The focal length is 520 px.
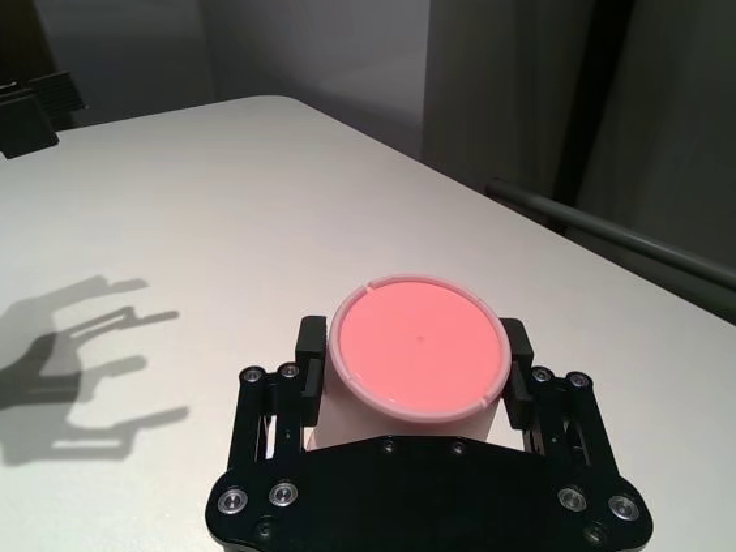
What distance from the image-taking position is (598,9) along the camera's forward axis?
0.750 metres

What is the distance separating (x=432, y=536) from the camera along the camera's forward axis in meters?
0.098

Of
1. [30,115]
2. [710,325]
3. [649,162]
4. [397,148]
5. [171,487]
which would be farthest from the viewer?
[649,162]

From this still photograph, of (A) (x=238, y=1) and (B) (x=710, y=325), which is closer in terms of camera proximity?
(B) (x=710, y=325)

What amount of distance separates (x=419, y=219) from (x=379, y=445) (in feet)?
1.096

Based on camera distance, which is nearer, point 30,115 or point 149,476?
point 30,115

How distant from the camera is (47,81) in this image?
0.827 ft

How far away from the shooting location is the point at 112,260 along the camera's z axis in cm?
38.4

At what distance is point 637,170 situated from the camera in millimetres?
779

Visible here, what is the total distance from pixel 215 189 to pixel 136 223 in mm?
82

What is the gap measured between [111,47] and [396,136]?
1.753 ft

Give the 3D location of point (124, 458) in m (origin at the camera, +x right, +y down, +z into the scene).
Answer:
(-0.117, 0.088, 0.248)

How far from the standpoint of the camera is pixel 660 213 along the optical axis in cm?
77.7

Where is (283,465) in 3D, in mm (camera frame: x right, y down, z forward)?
(-19, 42, 115)

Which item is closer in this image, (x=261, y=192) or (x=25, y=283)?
(x=25, y=283)

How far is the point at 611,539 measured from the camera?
0.336ft

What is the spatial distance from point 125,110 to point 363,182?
0.596 meters

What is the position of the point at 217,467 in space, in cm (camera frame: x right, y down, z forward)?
(-7.1, 9.1, 24.4)

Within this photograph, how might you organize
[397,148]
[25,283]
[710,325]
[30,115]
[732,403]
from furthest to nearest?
[397,148]
[25,283]
[710,325]
[732,403]
[30,115]

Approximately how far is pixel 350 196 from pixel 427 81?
18.9 centimetres

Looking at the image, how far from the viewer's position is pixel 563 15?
0.704 meters

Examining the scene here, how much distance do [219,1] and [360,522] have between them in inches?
35.22

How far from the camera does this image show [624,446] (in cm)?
25.3
